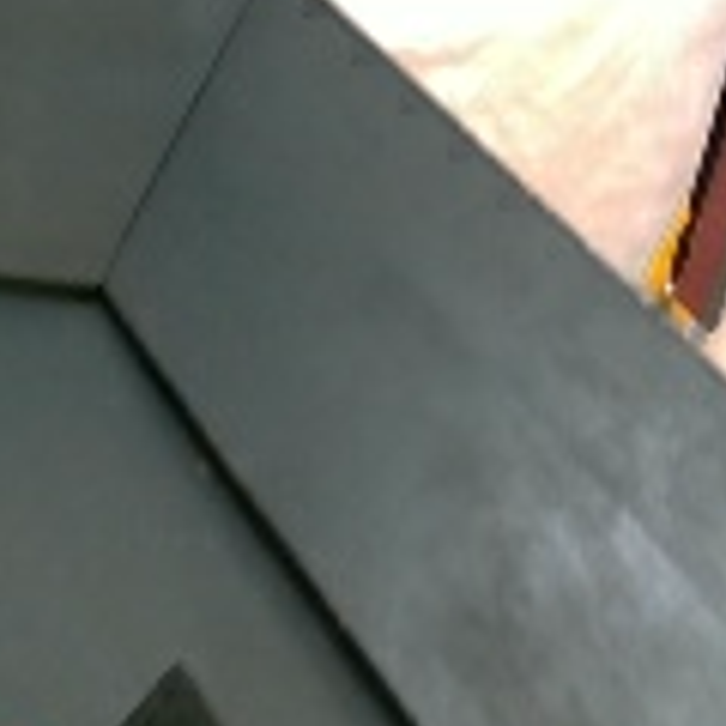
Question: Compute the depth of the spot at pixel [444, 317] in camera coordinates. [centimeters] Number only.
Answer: 47.7

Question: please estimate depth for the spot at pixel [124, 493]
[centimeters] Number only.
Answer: 40.7

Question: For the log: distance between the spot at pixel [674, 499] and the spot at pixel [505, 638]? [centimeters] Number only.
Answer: 9.4

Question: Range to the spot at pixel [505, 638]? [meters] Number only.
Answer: 0.404

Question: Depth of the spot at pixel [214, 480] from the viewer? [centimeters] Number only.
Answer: 45.2

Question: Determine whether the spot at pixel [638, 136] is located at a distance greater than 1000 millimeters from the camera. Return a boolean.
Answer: False

